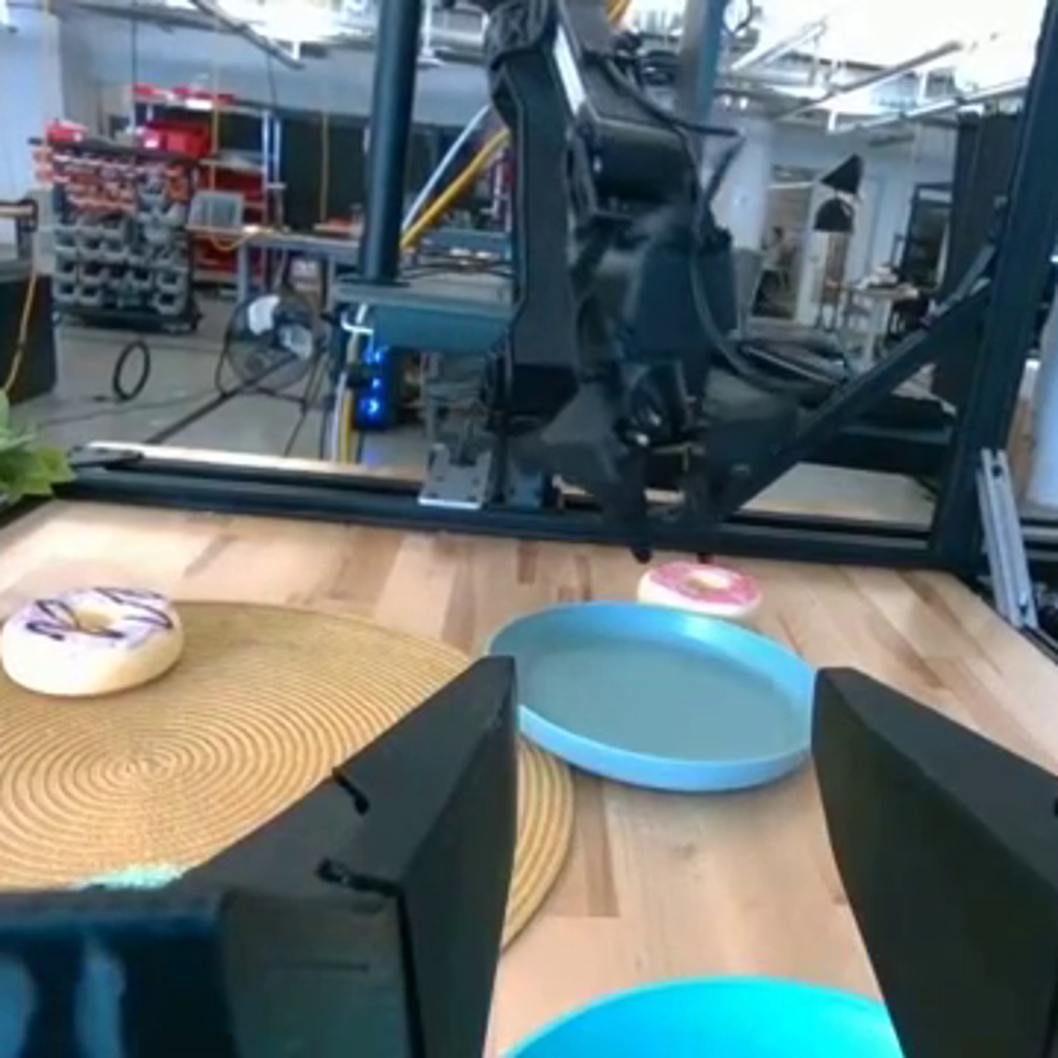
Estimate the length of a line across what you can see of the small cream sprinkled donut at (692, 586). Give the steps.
Physical size ≈ 7.5 cm
Opposite edges: (644, 576), (759, 600)
Size in pixels = √((759 − 644)² + (600 − 576)²) = 117 px
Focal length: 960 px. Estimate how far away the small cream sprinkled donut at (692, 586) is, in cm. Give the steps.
Depth = focal length × physical size ÷ size in pixels = 960 × 7.5 ÷ 117 = 61.5 cm
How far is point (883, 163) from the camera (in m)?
3.963
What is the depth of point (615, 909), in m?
0.356
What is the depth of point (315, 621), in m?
0.546
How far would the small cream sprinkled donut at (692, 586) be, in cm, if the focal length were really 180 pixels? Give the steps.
Depth = focal length × physical size ÷ size in pixels = 180 × 7.5 ÷ 117 = 11.5 cm
